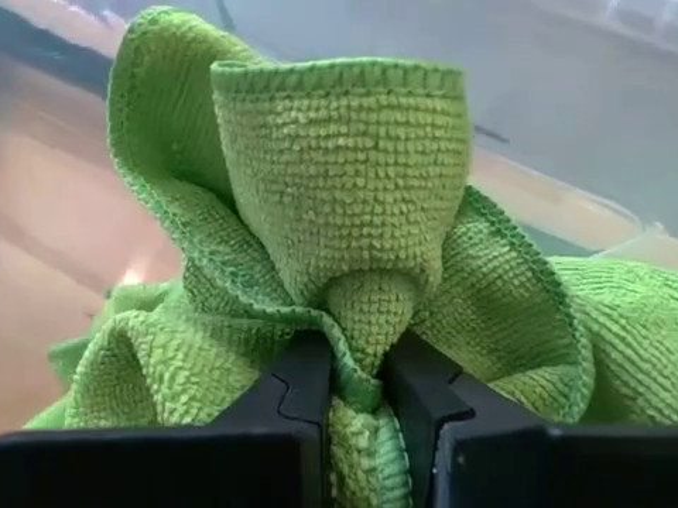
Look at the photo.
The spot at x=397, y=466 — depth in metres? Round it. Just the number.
0.08

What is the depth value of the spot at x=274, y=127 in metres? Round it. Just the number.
0.08

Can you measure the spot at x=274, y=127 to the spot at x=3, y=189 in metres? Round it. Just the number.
0.24

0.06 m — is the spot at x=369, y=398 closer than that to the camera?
no

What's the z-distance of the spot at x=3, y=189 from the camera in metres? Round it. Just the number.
0.24

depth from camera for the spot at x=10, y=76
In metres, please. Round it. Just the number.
0.25

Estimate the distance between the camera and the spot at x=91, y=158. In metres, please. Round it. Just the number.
0.24

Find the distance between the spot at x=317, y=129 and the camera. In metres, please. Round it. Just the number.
0.08

